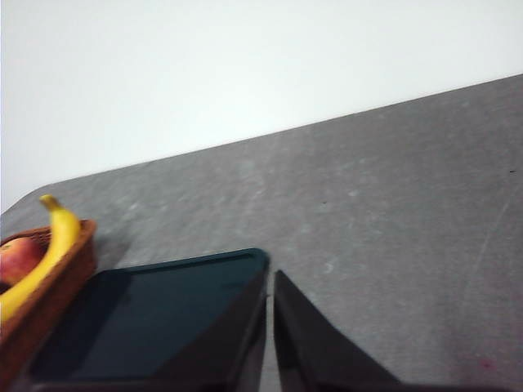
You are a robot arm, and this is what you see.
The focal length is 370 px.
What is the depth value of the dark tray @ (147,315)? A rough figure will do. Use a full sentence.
From where the picture was taken, the dark tray @ (147,315) is about 426 millimetres away.
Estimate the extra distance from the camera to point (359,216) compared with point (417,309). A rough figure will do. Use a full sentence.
The camera's distance to point (359,216) is greater than its distance to point (417,309) by 129 millimetres.
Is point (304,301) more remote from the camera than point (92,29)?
No
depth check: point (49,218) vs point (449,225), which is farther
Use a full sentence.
Between point (49,218) and point (449,225), the object deeper in the scene is point (49,218).
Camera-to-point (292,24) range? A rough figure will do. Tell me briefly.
Point (292,24) has a depth from the camera of 643 millimetres.
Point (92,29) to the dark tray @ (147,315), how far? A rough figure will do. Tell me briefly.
Straight-line distance, point (92,29) to the dark tray @ (147,315): 568 millimetres.
